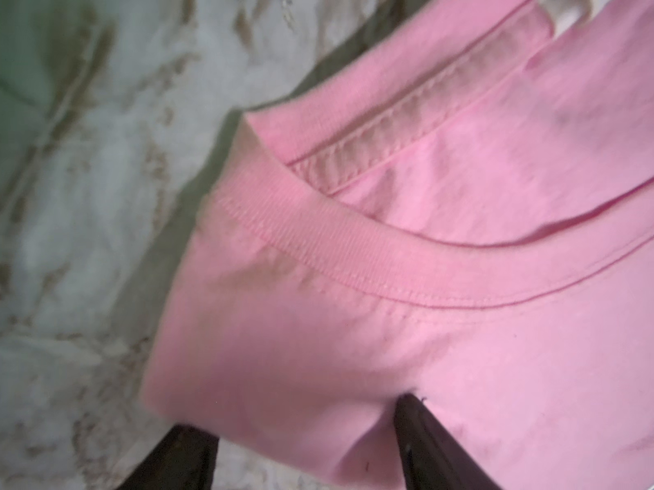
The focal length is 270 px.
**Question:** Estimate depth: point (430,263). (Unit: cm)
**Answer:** Depth: 8.4cm.

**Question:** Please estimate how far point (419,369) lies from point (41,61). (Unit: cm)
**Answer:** Estimated: 12.4cm.

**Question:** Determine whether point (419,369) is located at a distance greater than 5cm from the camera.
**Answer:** Yes.

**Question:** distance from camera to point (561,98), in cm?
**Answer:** That's 8.3cm.

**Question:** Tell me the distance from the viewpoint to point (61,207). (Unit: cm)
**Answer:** Roughly 6.6cm.

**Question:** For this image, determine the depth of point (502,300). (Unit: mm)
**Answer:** Around 92mm.

